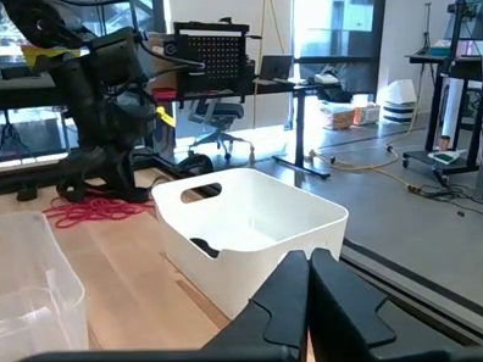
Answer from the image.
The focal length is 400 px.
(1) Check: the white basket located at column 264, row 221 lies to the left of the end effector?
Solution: yes
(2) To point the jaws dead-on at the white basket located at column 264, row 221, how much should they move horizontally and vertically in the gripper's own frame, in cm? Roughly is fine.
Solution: 2 centimeters to the left, then 15 centimeters down
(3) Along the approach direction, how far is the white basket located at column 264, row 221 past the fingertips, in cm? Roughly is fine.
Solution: about 37 centimeters
